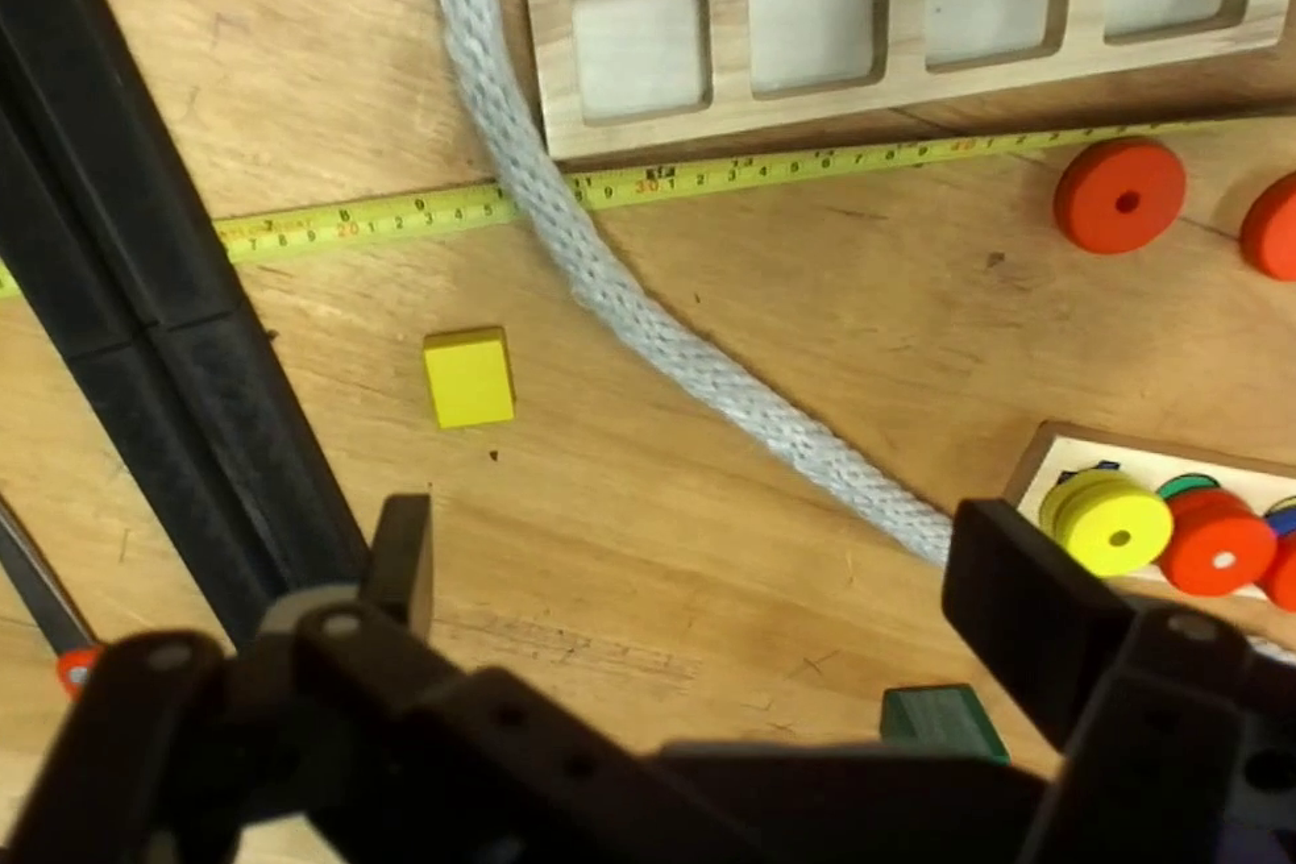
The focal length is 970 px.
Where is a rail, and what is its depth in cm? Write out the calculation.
Pixel: (127, 271)
Endpoints: (20, 287), (192, 183)
Span in pixels = √((192 − 20)² + (287 − 183)²) = 201 px
Real span ≈ 6.6 cm
Distance from the camera = focal length × real span / span in pixels = 970 × 6.6 / 201 = 31.9 cm
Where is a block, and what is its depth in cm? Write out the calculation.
Pixel: (469, 379)
Endpoints: (462, 330), (475, 426)
Span in pixels = √((475 − 462)² + (426 − 330)²) = 97 px
Real span ≈ 3.6 cm
Distance from the camera = focal length × real span / span in pixels = 970 × 3.6 / 97 = 36.0 cm
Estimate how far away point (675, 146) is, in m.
0.305
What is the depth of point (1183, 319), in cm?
33.3
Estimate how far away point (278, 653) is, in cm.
11.6
